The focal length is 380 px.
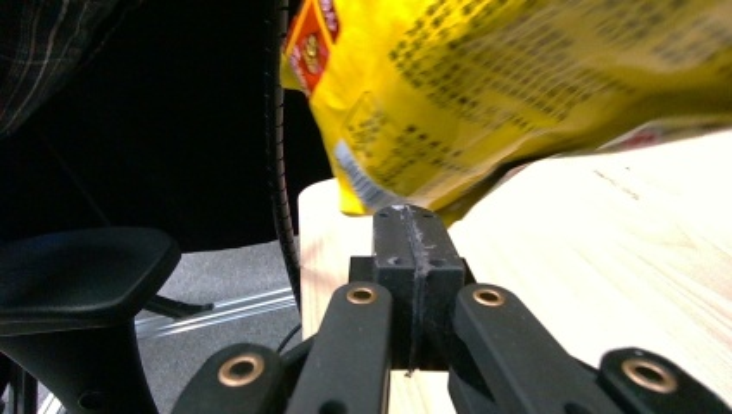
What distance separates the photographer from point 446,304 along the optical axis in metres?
0.079

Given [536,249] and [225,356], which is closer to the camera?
[225,356]

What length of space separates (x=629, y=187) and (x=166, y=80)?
31.64 inches

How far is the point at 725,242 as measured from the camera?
23.4cm

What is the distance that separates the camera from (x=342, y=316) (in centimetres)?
6.6

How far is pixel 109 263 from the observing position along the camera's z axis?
26.3cm

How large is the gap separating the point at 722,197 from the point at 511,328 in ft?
1.025

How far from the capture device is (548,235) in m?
0.271

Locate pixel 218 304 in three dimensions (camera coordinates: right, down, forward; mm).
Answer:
(-480, 318, 1220)

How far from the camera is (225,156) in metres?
0.897

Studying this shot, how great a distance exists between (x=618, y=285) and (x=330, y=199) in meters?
0.245

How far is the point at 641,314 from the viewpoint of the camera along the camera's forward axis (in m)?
0.204

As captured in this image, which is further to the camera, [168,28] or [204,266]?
[204,266]

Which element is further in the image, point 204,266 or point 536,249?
point 204,266

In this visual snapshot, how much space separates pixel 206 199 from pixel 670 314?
0.947 meters

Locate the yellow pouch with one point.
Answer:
(518, 95)

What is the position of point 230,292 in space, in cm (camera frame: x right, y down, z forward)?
(-45.4, 28.8, 125.9)

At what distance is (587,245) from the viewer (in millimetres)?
255
